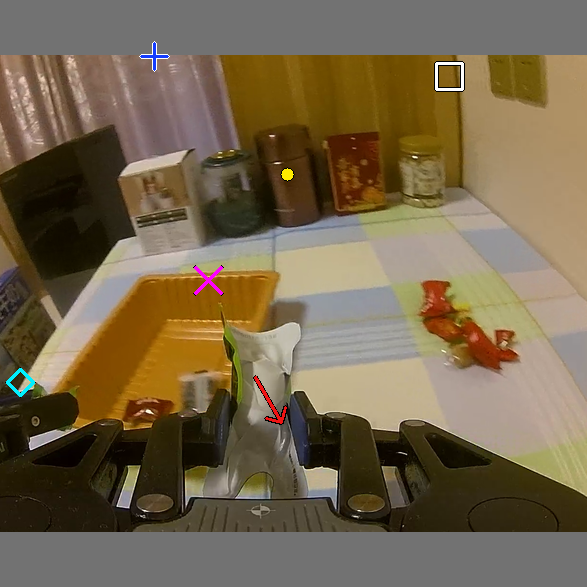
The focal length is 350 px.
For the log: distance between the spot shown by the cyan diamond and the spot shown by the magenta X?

about 718 millimeters

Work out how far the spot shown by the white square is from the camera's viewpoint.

about 639 millimeters

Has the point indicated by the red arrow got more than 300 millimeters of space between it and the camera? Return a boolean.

false

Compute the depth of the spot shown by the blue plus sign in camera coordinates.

about 1247 millimeters

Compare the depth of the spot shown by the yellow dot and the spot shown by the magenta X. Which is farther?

the spot shown by the yellow dot

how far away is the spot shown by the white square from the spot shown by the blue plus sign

about 1252 millimeters

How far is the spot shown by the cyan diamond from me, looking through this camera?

about 745 millimeters

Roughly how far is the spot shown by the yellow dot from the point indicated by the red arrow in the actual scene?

about 603 millimeters

